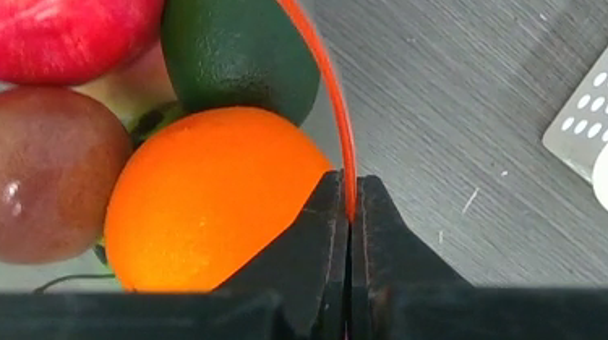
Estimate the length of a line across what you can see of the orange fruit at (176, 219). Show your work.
Physical size ≈ 6.7 cm
Opposite edges: (116, 272), (288, 121)
Size in the image = √((288 - 116)² + (272 - 121)²) = 229 px
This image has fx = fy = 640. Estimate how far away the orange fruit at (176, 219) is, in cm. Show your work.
Depth = focal length × physical size / size in the image = 640 × 6.7 / 229 = 18.7 cm
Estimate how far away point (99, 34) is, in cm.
20.2
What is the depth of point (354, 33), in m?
0.343
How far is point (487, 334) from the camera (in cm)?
3.2
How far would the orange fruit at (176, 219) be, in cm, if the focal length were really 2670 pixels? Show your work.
Depth = focal length × physical size / size in the image = 2670 × 6.7 / 229 = 78.1 cm
